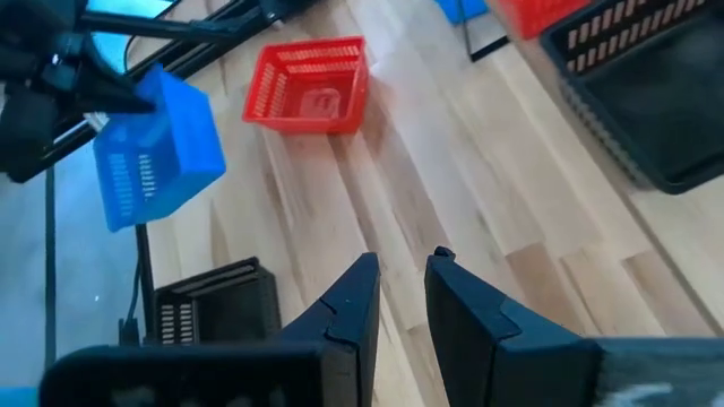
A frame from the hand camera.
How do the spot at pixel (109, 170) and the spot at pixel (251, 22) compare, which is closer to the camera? The spot at pixel (109, 170)
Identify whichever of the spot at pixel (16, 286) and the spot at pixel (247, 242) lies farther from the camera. The spot at pixel (16, 286)
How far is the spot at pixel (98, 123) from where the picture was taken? Around 0.560 m
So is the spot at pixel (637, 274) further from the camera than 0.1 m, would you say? Yes
